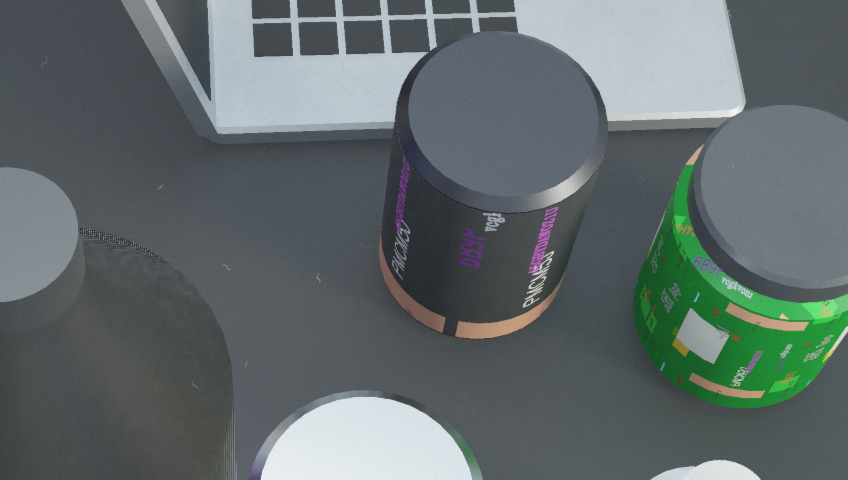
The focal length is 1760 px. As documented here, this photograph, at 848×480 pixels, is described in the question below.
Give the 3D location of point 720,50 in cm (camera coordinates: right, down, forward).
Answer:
(12.6, -8.0, 74.4)

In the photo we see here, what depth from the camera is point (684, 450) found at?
2.198 ft

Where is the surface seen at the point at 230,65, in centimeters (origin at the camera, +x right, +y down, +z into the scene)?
(-7.9, -7.2, 72.1)

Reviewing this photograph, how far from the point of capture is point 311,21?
73.4 centimetres

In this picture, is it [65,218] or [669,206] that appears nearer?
[65,218]

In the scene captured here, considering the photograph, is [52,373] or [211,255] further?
[211,255]

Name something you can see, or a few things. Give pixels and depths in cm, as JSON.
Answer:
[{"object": "jar", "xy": [751, 259], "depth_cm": 59.1}]

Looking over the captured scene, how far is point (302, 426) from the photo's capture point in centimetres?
54.4

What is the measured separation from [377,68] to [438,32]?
31 millimetres

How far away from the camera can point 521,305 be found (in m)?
0.662

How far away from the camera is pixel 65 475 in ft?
1.241

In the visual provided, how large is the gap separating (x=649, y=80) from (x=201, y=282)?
0.205 meters

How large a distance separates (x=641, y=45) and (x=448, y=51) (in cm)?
15.3

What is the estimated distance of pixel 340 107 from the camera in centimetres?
71.6

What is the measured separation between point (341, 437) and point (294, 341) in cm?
13.8

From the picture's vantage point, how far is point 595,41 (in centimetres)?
74.1

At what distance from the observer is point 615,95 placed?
2.392 feet

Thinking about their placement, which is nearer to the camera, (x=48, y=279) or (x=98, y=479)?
(x=48, y=279)
